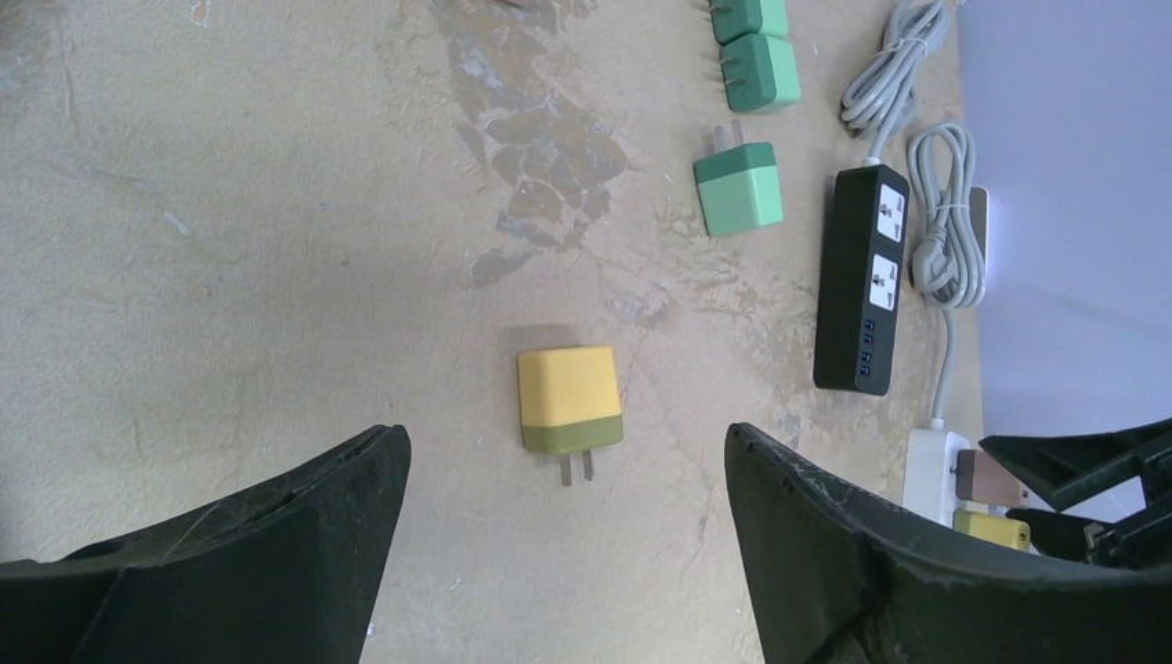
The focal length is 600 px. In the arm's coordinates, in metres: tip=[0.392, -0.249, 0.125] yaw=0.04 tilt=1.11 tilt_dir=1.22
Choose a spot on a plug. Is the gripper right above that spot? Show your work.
Plug: at (738, 183)
Spot straight below the gripper: (402, 432)
Gap right in the picture ≈ 0.166 m
Gap up in the picture ≈ 0.135 m
Picture right, in the arm's axes = (cos(yaw), sin(yaw)) = (cos(0.04), sin(0.04)) = (0.999, 0.040)
Picture up, in the arm's axes = (-sin(yaw), cos(yaw)) = (-0.040, 0.999)
Move = gap right × picture right + gap up × picture up = 0.166 × (0.999, 0.040) + 0.135 × (-0.040, 0.999) = (0.160, 0.142) m
New position = tip + move = (0.392, -0.249) + (0.160, 0.142) = (0.552, -0.107) m
Length of the move = √(0.160² + 0.142²) = 0.214 m
Lined up (within 0.02 m)? 0.214 ≥ 0.02, so no
